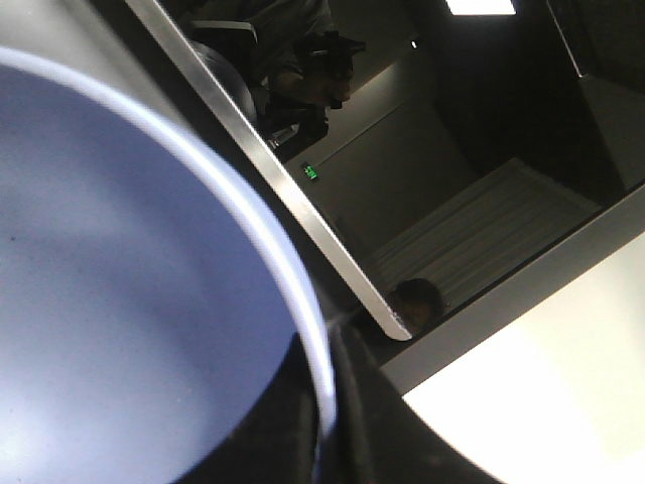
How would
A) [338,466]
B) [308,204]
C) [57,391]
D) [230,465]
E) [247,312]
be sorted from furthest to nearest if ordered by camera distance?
[308,204] → [57,391] → [247,312] → [338,466] → [230,465]

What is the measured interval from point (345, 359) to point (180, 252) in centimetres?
6.9

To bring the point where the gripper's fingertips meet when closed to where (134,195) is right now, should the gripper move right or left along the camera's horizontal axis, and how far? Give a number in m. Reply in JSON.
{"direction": "left", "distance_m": 0.055}

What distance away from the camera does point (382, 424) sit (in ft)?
0.25

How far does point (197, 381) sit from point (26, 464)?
0.06 m

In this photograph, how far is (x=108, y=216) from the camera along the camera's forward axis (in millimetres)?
146

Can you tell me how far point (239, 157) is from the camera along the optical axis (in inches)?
11.53

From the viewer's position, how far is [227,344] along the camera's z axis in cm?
14.3

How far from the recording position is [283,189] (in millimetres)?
288

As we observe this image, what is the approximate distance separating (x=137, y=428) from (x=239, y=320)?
1.93 inches

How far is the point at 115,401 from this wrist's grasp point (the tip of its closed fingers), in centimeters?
8.0

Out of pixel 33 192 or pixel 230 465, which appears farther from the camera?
pixel 33 192

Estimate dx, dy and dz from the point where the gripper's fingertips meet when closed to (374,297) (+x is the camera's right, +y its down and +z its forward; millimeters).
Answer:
(30, 11, 198)

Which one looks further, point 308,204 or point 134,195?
point 308,204

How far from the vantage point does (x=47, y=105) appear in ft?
0.38

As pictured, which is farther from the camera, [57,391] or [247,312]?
[57,391]

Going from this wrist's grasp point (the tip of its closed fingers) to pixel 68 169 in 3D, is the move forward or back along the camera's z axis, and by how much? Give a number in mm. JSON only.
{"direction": "forward", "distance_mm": 18}

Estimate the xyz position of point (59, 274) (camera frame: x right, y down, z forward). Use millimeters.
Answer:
(-82, 13, 153)

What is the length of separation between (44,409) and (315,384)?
0.377 feet

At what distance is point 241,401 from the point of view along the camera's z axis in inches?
5.51

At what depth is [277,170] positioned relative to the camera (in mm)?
285

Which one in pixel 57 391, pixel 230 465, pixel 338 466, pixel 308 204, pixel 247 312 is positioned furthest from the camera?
pixel 308 204

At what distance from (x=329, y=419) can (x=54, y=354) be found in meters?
0.11

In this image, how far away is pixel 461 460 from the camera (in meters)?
0.07

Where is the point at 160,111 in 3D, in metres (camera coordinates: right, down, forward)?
(-0.094, -0.068, 0.282)

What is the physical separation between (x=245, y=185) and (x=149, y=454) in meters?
0.10

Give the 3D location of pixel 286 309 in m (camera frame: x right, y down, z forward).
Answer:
(-0.010, 0.020, 0.126)
